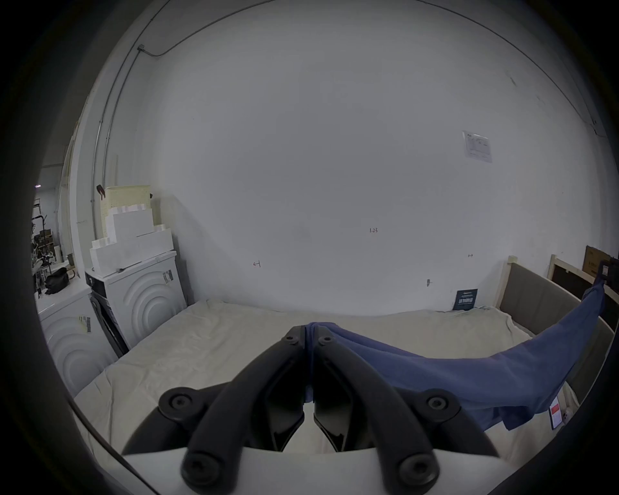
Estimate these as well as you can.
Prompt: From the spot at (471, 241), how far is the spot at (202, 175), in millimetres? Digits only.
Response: 1657

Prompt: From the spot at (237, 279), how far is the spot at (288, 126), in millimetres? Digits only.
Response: 942

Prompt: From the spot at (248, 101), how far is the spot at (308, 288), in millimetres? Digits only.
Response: 1165

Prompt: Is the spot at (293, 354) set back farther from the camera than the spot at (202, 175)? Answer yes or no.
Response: no

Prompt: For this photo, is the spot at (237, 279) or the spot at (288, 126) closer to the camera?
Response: spot at (288, 126)

